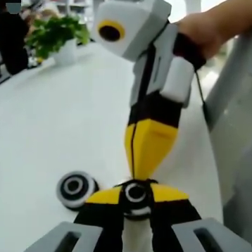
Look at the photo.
Estimate the true distance between pixel column 43, row 55 and pixel column 196, row 162. Tell me briefly. -> Straight-line distance, pixel column 43, row 55 to pixel column 196, row 162: 0.818m.
Estimate the true distance between pixel column 238, row 185 and pixel column 87, row 52. Tell me briefly. -> Straight-line distance, pixel column 238, row 185 to pixel column 87, row 52: 1.082m.
Estimate the true distance between pixel column 184, row 110 and the potted plant at column 58, row 32. Tell me briefly. -> Straight-line distance, pixel column 184, row 110 to the potted plant at column 58, row 32: 0.689m.
Estimate the true distance between pixel column 158, row 77 and pixel column 198, row 34. Tell me briefly. -> Straight-line distance, pixel column 158, row 77 to pixel column 198, row 34: 0.084m.
Tell me if pixel column 238, row 185 is farther away than the potted plant at column 58, row 32. Write 1 for yes and 0 for no. -> 0
the depth at pixel column 158, row 77? Tell me briefly. -> Looking through the camera, pixel column 158, row 77 is about 0.108m away.
